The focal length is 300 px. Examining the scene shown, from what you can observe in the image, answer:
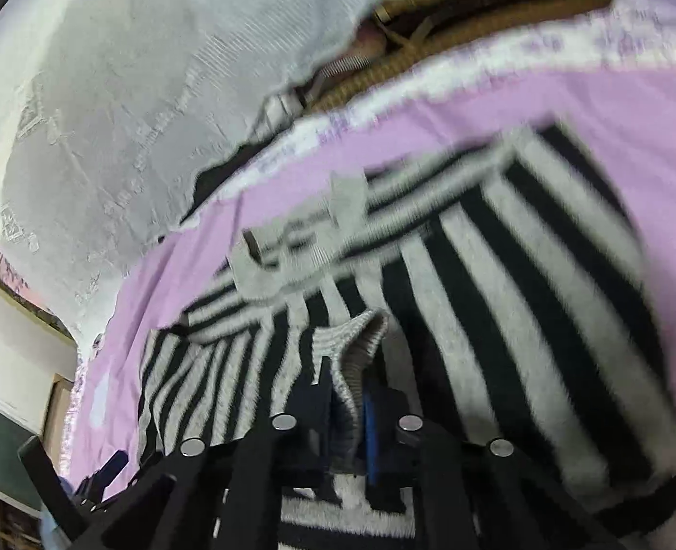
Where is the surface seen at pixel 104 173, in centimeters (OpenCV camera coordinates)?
(-53.2, -23.7, 49.4)

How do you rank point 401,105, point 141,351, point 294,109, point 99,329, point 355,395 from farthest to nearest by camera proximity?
point 99,329 > point 294,109 > point 141,351 > point 401,105 > point 355,395

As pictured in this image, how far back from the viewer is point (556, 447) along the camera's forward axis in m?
0.068

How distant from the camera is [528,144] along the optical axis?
12.2 cm

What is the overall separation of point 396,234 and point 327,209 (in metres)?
0.077

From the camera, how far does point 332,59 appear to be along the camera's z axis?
0.361m

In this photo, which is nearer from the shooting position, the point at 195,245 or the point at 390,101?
the point at 390,101

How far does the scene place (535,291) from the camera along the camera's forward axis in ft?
0.332

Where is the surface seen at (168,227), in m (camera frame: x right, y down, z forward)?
(-0.407, -0.119, 0.630)

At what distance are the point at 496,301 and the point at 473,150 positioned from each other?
0.100m

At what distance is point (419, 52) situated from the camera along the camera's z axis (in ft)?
1.074

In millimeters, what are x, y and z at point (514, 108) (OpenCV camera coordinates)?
(114, -111, 148)

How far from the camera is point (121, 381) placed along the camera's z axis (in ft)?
1.144

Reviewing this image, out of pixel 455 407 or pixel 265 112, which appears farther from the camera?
pixel 265 112

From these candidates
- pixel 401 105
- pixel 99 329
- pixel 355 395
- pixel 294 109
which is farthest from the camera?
pixel 99 329

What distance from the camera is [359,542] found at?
86 millimetres

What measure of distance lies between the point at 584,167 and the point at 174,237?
0.578m

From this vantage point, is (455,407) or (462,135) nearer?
(455,407)

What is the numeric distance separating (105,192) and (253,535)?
2.525 ft

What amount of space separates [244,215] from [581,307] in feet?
1.055

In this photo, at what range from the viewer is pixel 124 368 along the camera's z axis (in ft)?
1.204

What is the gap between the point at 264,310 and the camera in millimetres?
220
